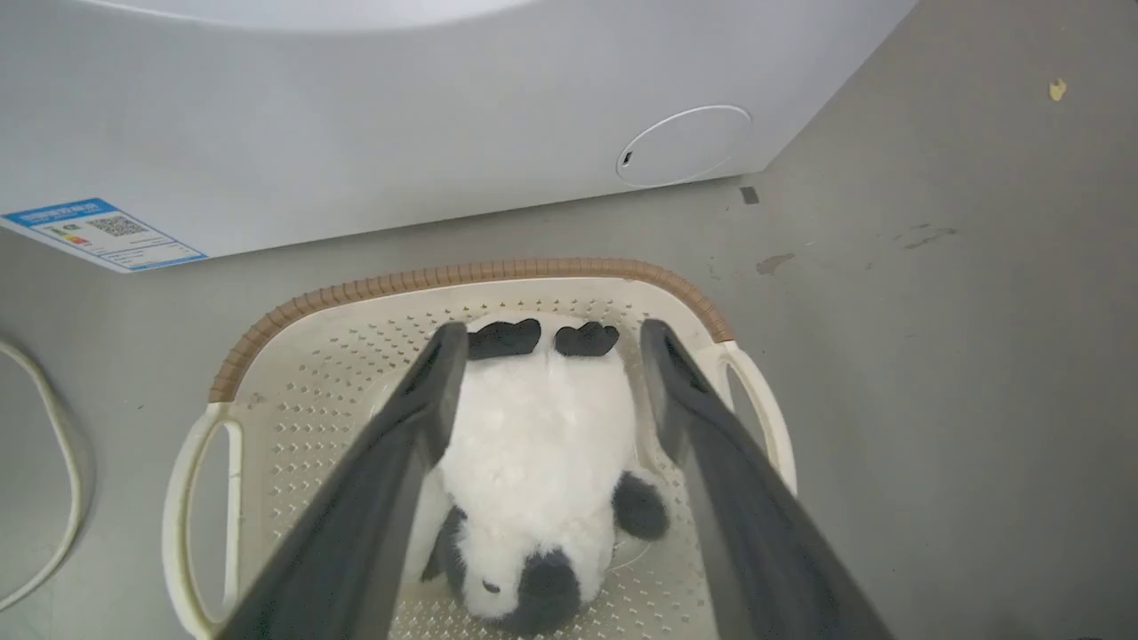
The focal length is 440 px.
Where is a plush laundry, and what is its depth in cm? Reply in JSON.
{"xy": [532, 427], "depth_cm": 25.9}
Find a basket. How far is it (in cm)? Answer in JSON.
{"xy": [292, 392], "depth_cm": 28.6}
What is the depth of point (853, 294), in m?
0.44
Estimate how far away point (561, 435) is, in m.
0.26
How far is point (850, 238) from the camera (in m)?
0.46
